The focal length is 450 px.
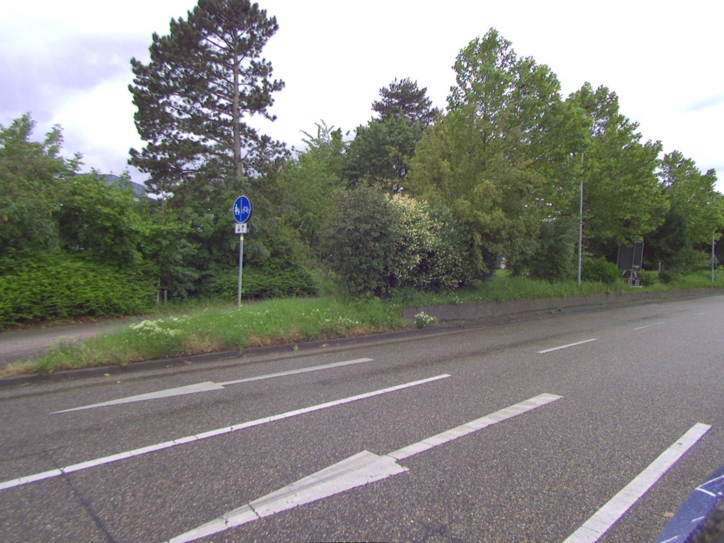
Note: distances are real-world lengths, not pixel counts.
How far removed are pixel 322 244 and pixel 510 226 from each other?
645cm

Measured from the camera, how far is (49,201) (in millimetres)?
11988

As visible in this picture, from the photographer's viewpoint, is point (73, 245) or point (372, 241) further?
point (73, 245)

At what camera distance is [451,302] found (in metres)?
13.5

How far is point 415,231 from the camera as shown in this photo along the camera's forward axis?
12807mm

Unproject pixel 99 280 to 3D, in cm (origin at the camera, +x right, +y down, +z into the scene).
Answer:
(-729, 24, 1229)

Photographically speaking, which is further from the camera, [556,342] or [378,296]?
[378,296]

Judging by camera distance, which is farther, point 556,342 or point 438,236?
point 438,236

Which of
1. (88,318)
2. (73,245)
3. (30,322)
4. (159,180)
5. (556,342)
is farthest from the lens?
(159,180)

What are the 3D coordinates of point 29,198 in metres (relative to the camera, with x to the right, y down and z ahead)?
(-7.80, -1.65, 10.32)

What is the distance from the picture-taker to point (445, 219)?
1425 cm

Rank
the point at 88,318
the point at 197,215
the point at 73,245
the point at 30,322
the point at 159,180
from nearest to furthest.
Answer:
the point at 30,322 < the point at 88,318 < the point at 73,245 < the point at 197,215 < the point at 159,180

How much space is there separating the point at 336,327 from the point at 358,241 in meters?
2.76

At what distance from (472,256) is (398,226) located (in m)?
3.02

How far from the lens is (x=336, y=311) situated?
9943 millimetres

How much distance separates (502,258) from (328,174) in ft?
72.2

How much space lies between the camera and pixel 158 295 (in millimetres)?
15698

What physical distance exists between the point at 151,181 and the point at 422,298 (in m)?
16.1

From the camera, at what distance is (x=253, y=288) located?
18205 mm

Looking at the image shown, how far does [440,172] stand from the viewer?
16.0 meters

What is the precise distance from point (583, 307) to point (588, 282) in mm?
2301

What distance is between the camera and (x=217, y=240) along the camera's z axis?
18758 millimetres

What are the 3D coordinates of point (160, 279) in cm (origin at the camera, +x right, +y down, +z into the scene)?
(-741, 27, 1635)
